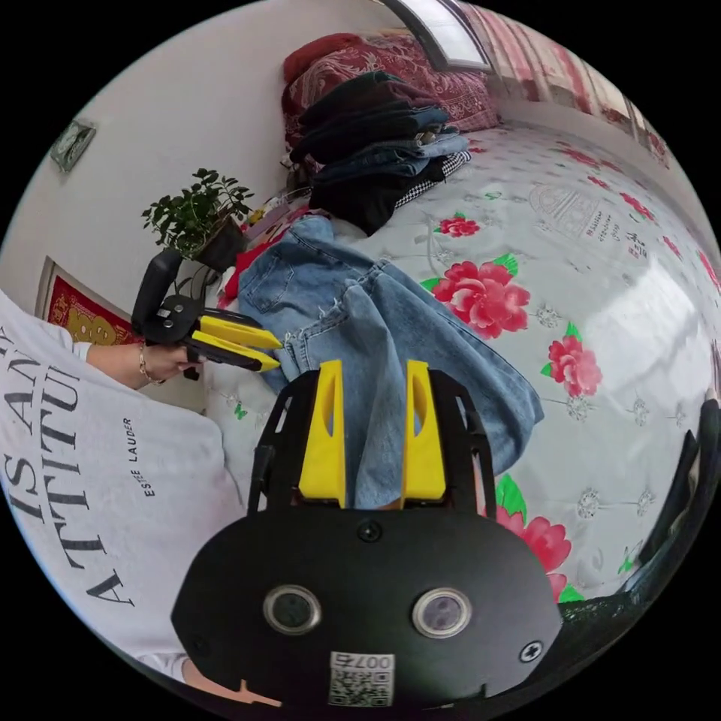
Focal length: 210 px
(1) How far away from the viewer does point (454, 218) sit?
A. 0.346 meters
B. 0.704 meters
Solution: A
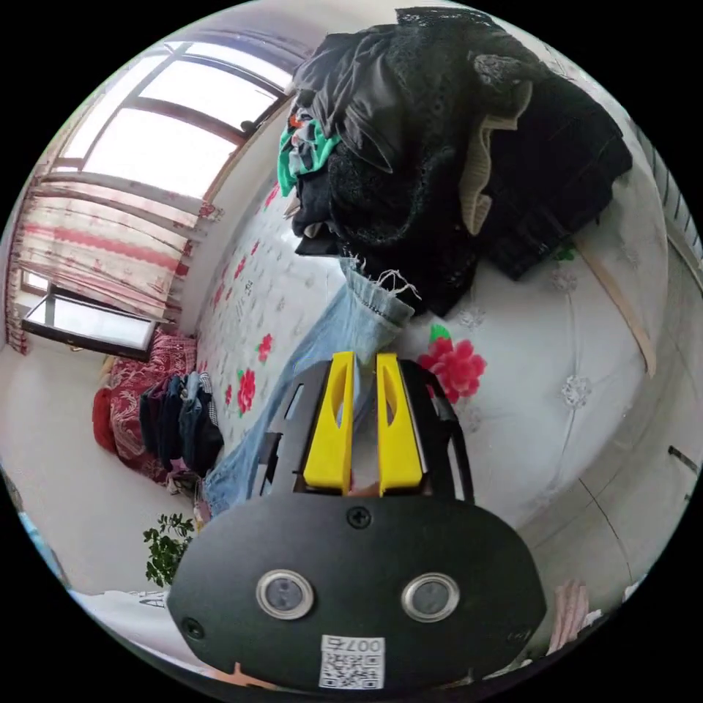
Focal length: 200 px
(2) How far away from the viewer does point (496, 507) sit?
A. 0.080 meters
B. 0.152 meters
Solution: B
